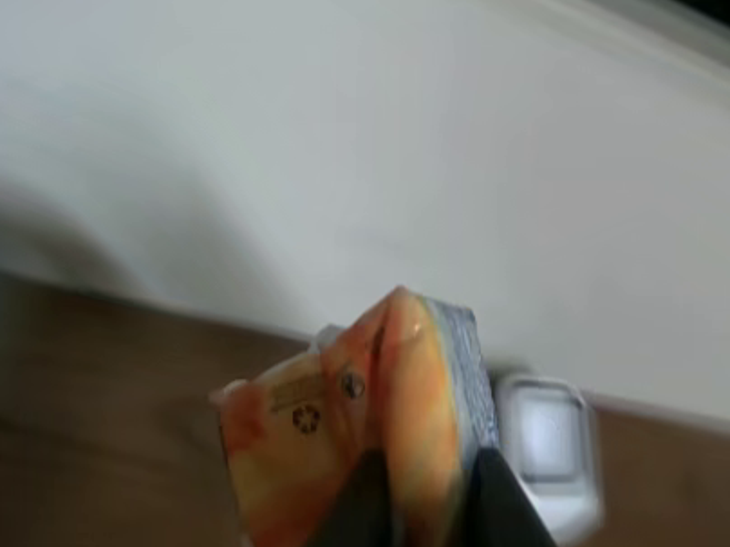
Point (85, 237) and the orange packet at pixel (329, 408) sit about 17 inches from each other.
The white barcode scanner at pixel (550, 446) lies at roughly 20 inches from the camera.
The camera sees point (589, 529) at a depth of 21 inches.
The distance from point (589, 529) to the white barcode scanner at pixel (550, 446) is 5 inches.
